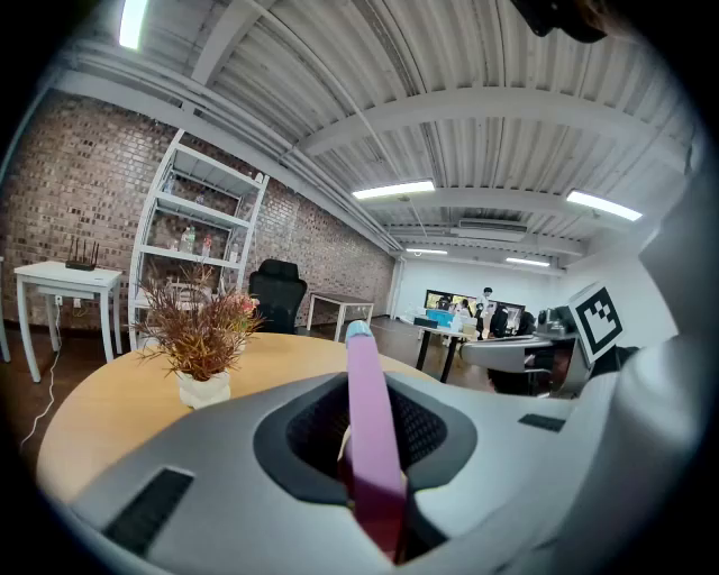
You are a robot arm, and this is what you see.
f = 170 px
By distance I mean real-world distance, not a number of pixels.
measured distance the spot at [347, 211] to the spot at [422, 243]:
2775 millimetres
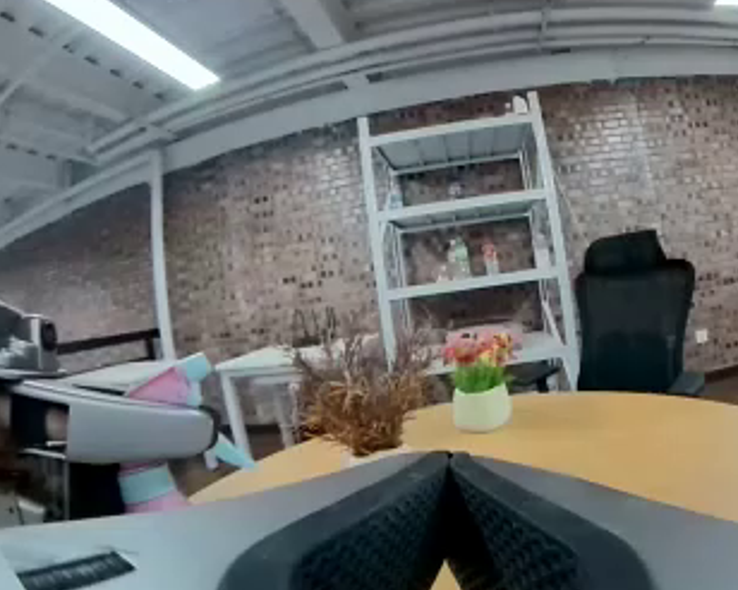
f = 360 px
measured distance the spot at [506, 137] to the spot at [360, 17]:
1497 millimetres
